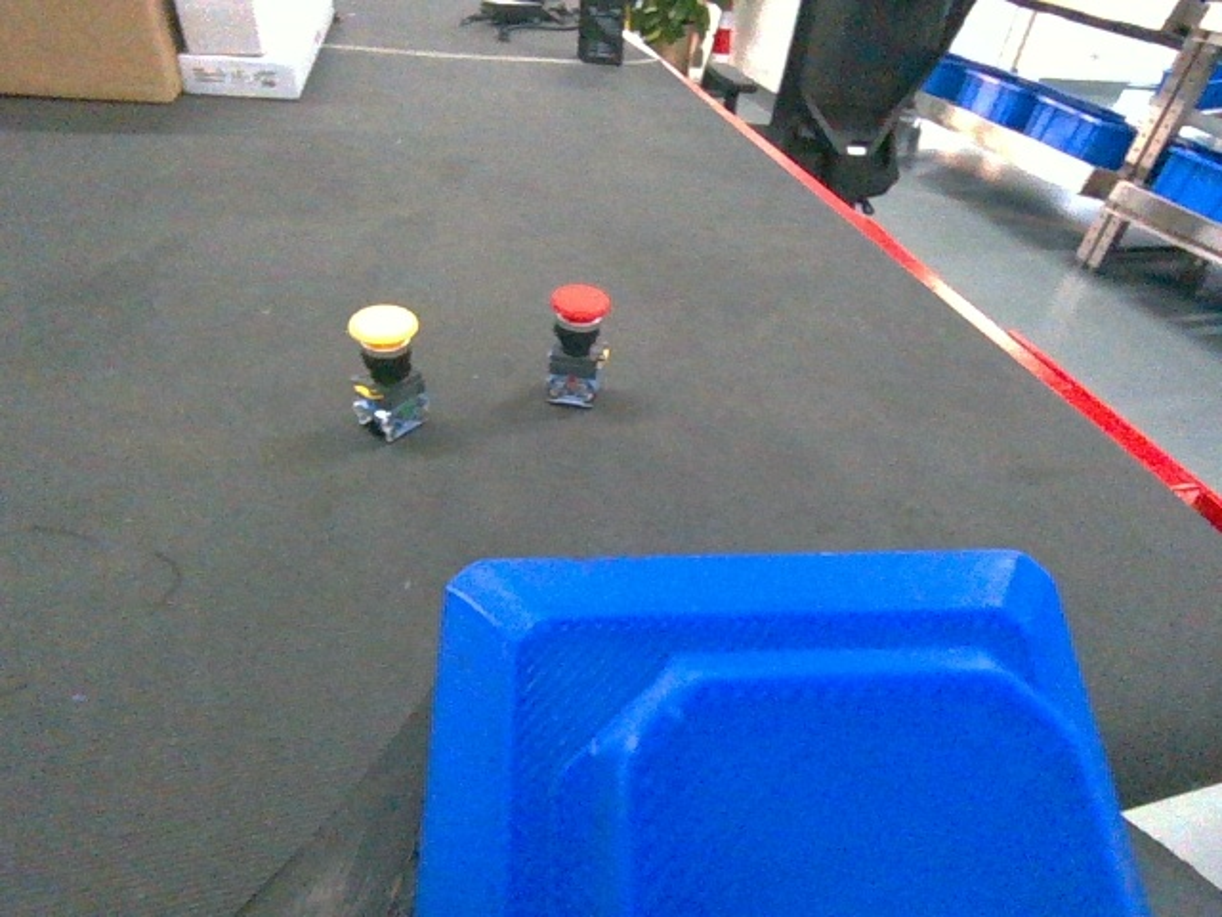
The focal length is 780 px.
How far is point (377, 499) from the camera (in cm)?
44.8
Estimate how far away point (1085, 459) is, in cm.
56.7
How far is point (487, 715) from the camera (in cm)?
6.6
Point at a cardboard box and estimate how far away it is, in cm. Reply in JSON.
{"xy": [117, 67], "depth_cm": 91.1}
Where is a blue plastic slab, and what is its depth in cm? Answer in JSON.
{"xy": [732, 726], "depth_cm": 5.7}
